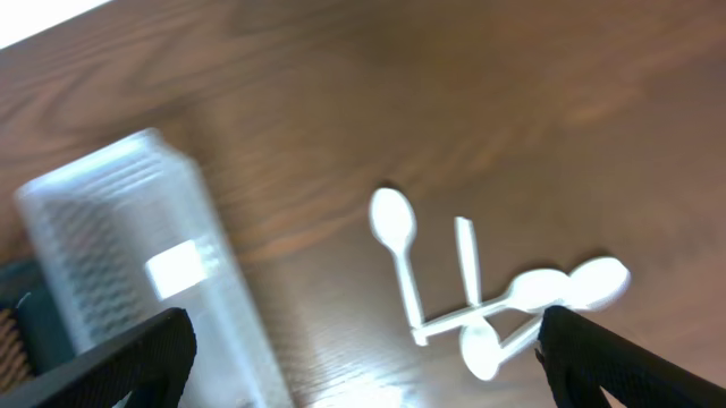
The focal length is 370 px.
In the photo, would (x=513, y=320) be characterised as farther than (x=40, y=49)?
No

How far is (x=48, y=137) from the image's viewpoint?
41.3 centimetres

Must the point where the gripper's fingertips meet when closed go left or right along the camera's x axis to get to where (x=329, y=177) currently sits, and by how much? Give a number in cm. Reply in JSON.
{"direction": "left", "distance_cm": 3.2}

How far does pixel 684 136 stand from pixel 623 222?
0.377 ft

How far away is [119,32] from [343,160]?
0.297 metres

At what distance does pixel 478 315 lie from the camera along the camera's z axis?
388mm

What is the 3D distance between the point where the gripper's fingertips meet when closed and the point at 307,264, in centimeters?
30.9

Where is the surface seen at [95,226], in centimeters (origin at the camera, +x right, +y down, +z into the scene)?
(-27.3, 2.5, 37.8)

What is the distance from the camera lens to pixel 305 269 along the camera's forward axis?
1.303 ft

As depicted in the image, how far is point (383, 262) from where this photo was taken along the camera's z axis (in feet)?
1.296

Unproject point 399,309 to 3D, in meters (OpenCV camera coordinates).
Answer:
(0.043, 0.115, 0.392)

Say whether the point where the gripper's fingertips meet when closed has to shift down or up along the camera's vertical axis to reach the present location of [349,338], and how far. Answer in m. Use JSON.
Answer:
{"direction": "down", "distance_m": 0.110}

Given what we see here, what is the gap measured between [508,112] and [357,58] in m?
0.176

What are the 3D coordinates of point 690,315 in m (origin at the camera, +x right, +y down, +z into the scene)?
(0.346, 0.119, 0.381)

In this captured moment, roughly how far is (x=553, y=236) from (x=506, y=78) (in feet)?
0.584

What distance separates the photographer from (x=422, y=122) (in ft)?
1.319

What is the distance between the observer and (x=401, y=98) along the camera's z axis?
40.4 centimetres

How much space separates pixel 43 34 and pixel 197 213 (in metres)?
0.278

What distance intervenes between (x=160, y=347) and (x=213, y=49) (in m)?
0.409

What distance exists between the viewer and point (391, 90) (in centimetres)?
40.5

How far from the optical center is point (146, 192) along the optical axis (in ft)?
1.327

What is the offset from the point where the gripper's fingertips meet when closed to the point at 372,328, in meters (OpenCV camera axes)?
(0.014, 0.099, 0.297)

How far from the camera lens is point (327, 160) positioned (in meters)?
0.403

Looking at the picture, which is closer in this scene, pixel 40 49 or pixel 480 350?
pixel 480 350
